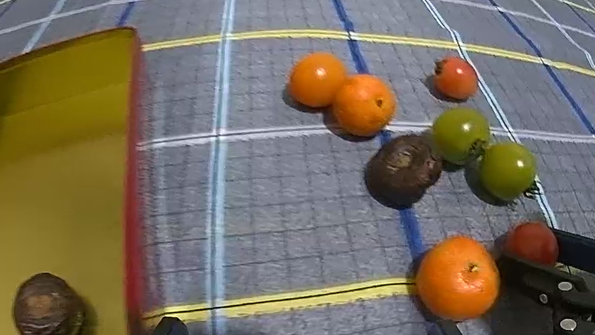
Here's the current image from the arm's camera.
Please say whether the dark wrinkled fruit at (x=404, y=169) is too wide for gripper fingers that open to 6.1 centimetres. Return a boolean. False
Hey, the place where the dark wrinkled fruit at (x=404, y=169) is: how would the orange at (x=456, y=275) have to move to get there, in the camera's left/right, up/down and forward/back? Left: 1.4 centimetres, up: 5.0 centimetres, forward: 3.8 centimetres
